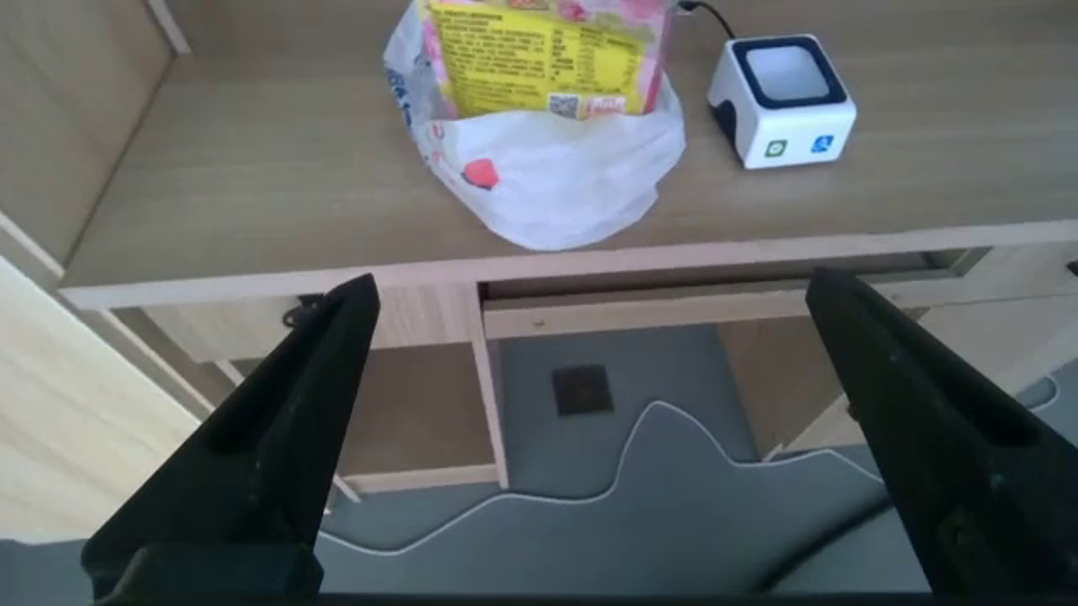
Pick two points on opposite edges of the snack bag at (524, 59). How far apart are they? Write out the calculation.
True size ≈ 16.7 cm
Edge pixels: (430, 59), (661, 59)
Size in the image = 661 - 430 = 231 px
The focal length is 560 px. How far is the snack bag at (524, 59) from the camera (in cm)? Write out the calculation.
Depth = focal length · true size / size in the image = 560 · 16.7 / 231 = 40.5 cm
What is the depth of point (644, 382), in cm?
112.7
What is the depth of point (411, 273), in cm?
44.8
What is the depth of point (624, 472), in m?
1.034
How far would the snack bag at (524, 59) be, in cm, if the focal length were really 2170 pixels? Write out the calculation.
Depth = focal length · true size / size in the image = 2170 · 16.7 / 231 = 156.9 cm
